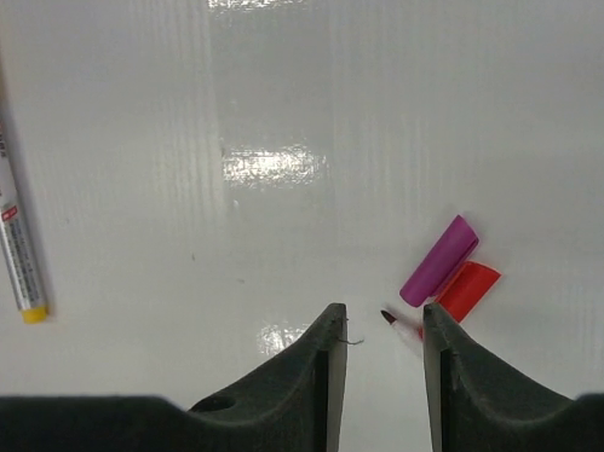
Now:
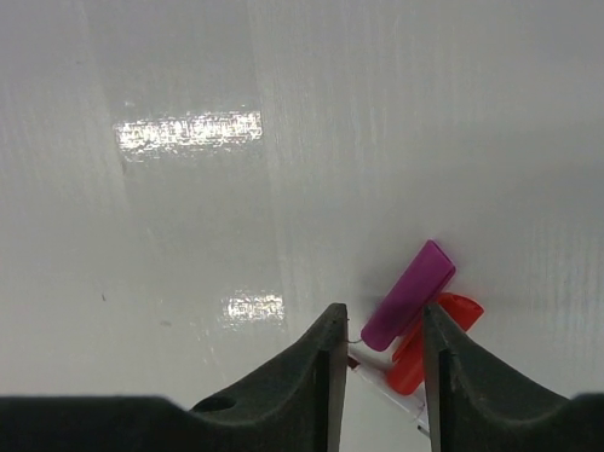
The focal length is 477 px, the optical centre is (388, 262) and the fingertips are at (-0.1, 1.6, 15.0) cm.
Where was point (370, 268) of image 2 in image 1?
[410, 239]
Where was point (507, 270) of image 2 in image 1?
[521, 242]
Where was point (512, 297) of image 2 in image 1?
[526, 265]
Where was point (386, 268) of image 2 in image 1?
[423, 238]
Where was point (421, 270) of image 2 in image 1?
[451, 240]
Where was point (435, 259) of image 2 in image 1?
[462, 231]
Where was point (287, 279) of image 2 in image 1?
[342, 249]
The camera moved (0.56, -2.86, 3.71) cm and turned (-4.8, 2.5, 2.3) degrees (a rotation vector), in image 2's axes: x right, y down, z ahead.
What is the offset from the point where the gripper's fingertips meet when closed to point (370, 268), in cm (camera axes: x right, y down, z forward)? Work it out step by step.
Match in image 1: (410, 239)
Lens distortion: small
With the camera's turn undone = (410, 239) rotated by (4.8, -2.5, -2.3) degrees = (388, 198)
Disparity in y = 198 - 268 = -70 px
Pixels from centre = 198 - 262 = -64 px
Depth = (focal length * move down - pixels from centre * move ahead) / disparity = (477 * (-2.86) - (-64) * 3.71) / (-70) = (-1364.22 - (-237.44)) / (-70) = -1126.78 / (-70) = 16.1 cm
Right of the camera = (x - centre x) * depth / focal length = (370 - 388) * 16.1 / 477 = -0.6 cm
Down from the camera = (y - centre y) * depth / focal length = (268 - 262) * 16.1 / 477 = 0.2 cm
From the fingertips = (right, down, depth) - fingertips = (-0.6, 0.2, 16.1) - (-0.1, 1.6, 15.0) = (-0.5, -1.4, 1.1) cm
Is that point where the fingertips would close? no
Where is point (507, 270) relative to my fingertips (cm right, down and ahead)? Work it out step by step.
Match in image 1: (521, 242)
Lens distortion: small
With the camera's turn undone = (521, 242) rotated by (4.8, -2.5, -2.3) degrees = (498, 197)
Disparity in y = 197 - 270 = -73 px
Pixels from centre = 197 - 262 = -65 px
Depth = (focal length * move down - pixels from centre * move ahead) / disparity = (477 * (-2.86) - (-65) * 3.71) / (-73) = (-1364.22 - (-241.15)) / (-73) = -1123.07 / (-73) = 15.4 cm
Right of the camera = (x - centre x) * depth / focal length = (507 - 388) * 15.4 / 477 = 3.8 cm
Down from the camera = (y - centre y) * depth / focal length = (270 - 262) * 15.4 / 477 = 0.3 cm
From the fingertips = (right, down, depth) - fingertips = (3.8, 0.3, 15.4) - (-0.1, 1.6, 15.0) = (3.9, -1.3, 0.4) cm
Is that point where the fingertips would close? maybe
